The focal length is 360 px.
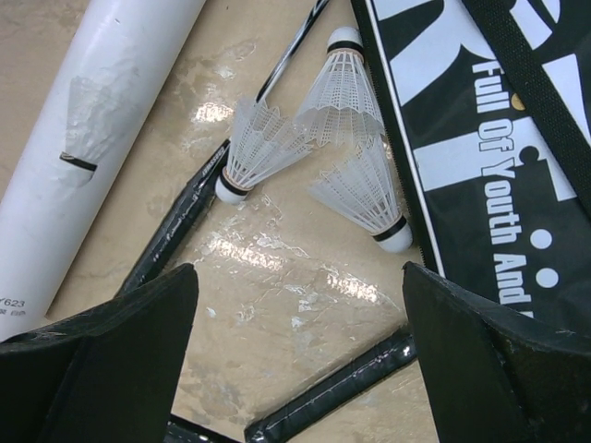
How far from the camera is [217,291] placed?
0.313m

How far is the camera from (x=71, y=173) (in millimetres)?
289

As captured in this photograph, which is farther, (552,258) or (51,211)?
(51,211)

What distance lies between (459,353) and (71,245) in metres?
0.344

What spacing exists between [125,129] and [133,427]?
0.271m

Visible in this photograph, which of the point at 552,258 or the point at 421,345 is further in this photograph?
the point at 552,258

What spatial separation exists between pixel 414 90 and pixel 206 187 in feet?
0.551

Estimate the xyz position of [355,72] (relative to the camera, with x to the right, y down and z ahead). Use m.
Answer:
(0.035, -0.101, 0.237)

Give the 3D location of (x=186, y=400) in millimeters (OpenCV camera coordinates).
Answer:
(-106, 158, 330)

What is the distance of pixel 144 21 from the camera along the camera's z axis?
0.860 feet

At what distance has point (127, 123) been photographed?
0.988 ft

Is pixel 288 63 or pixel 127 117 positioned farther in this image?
pixel 127 117

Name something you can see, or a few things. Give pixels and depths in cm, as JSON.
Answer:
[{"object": "table", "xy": [277, 295], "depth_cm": 29.9}]

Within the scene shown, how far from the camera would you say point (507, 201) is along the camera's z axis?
0.227 m

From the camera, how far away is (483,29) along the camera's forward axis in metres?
0.219

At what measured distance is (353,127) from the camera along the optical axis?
247 mm

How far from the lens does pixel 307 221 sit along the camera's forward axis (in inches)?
11.33

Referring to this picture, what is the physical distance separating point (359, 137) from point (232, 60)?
0.406ft
